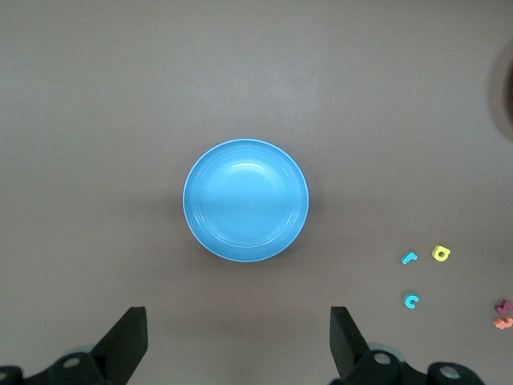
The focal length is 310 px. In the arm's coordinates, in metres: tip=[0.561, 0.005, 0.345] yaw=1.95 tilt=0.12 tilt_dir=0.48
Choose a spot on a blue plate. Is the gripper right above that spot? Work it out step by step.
Blue plate: pixel (246, 190)
Going straight down, the gripper lands at: (249, 190)
Gap right in the picture ≈ -0.006 m
Gap up in the picture ≈ 0.000 m
Picture right, in the arm's axes = (cos(yaw), sin(yaw)) = (cos(1.95), sin(1.95)) = (-0.370, 0.929)
Picture up, in the arm's axes = (-sin(yaw), cos(yaw)) = (-0.929, -0.370)
Move = gap right × picture right + gap up × picture up = -0.006 × (-0.370, 0.929) + 0.000 × (-0.929, -0.370) = (0.002, -0.006) m
Target = tip + move = (0.561, 0.005) + (0.002, -0.006) = (0.563, -0.001) m
Length of the move = √(0.002² + (-0.006)²) = 0.006 m
Lined up (within 0.02 m)? 0.006 < 0.02, so yes
